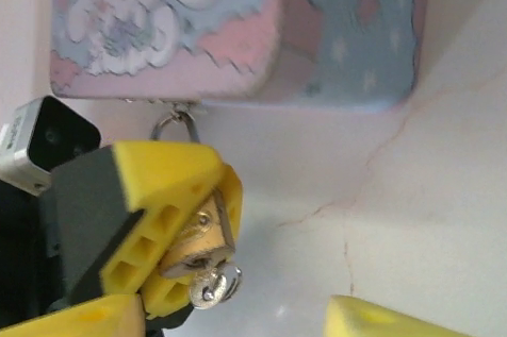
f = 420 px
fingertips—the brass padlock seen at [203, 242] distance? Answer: 5 centimetres
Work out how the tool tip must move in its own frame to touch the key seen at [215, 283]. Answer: 1 centimetre to the left, then 3 centimetres down, then 4 centimetres forward
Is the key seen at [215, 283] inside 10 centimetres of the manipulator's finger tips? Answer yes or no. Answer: yes
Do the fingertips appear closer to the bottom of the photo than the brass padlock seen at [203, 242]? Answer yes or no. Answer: yes
